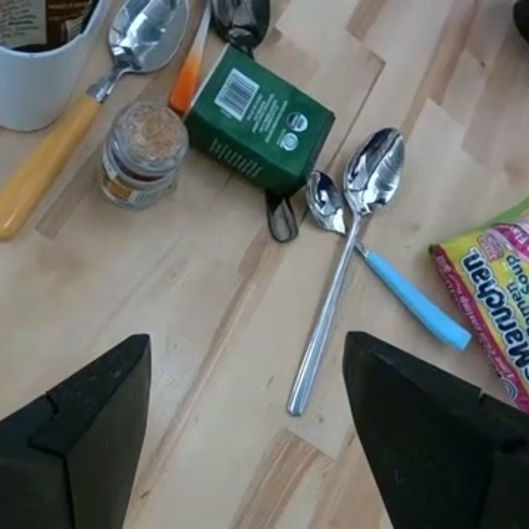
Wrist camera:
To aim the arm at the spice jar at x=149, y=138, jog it 3.8 centimetres left and 3.6 centimetres up.
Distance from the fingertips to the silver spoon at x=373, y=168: 24.7 centimetres.
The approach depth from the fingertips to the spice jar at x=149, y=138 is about 14.0 centimetres.
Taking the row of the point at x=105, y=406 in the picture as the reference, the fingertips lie above it.
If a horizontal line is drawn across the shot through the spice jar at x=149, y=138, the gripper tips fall below it.
